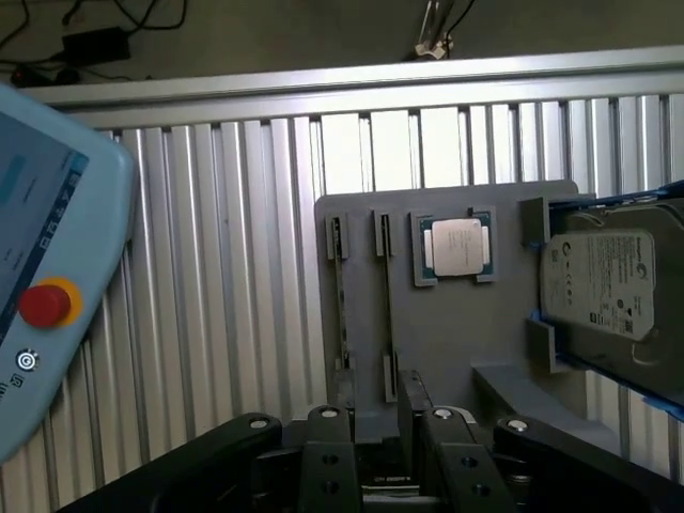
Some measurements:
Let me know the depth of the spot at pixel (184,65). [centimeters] 115.1 cm
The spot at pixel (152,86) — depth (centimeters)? 33.1 cm
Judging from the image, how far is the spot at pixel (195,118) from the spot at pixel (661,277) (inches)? 12.9 in
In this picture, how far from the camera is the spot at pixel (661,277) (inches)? 8.0 in
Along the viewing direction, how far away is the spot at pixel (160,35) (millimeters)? 1149 mm
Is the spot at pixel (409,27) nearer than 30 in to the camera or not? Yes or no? No
